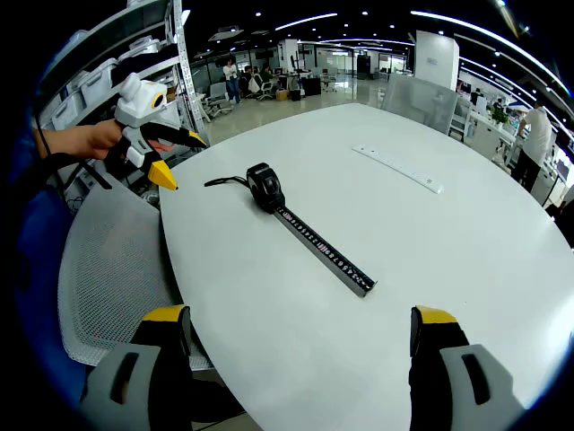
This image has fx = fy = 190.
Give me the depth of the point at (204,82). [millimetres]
4213 mm, roughly.
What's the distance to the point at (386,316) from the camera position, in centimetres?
The point at (386,316) sits about 22.3 cm away.
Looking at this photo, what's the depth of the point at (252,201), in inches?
I'd estimate 16.3 in.
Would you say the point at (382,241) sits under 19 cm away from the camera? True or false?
false
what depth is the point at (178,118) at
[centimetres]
I'd say 104.7 cm.
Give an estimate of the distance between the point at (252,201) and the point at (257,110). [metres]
roughly 4.000 m
